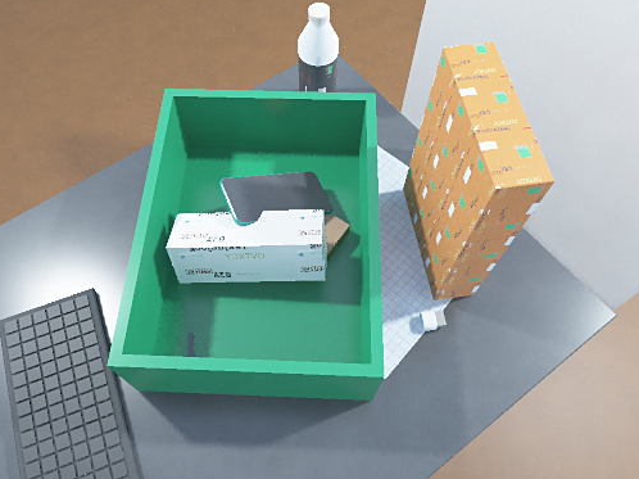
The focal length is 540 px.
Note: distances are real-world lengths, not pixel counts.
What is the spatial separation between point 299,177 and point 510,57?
493 mm

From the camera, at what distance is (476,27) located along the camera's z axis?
1.022 metres

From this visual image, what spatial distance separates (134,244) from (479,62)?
0.444 meters

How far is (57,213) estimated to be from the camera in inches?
31.77

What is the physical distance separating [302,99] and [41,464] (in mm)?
571

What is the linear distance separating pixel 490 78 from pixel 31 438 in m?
0.668

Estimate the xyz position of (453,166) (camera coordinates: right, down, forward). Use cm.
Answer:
(14.8, -8.1, 60.8)

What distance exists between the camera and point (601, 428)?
1330mm

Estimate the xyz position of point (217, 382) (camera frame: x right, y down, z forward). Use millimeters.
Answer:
(-119, 166, 628)

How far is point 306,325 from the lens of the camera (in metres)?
0.729

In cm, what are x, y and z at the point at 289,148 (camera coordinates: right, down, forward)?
(-4.8, -14.5, 86.2)

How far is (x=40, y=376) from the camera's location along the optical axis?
26.59 inches

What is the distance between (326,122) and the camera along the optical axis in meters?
0.806

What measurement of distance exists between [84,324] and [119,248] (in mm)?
125

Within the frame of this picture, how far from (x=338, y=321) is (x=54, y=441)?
38.1cm

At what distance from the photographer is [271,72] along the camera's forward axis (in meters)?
1.853

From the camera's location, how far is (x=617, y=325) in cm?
145.3

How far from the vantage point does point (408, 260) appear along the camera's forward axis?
78.2 cm
